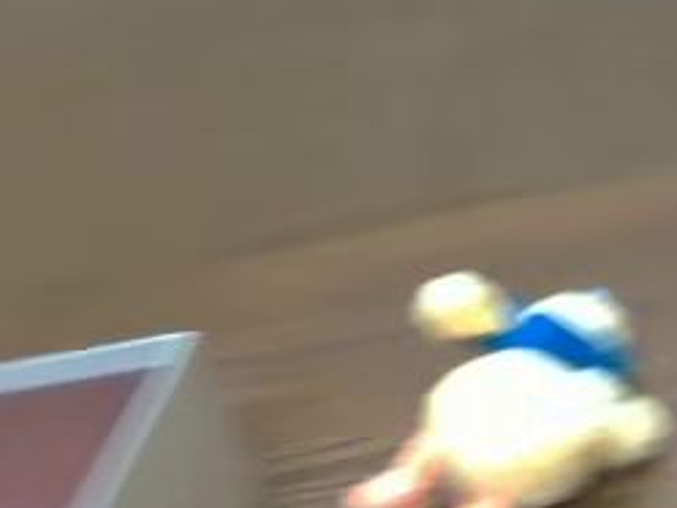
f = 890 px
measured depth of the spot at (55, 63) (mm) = 649
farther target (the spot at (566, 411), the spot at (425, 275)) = spot at (425, 275)
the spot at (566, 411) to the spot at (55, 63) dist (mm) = 478
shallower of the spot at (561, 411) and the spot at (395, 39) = spot at (561, 411)
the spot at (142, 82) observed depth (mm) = 641
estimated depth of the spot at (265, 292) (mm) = 618
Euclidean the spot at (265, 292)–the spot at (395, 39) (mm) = 191
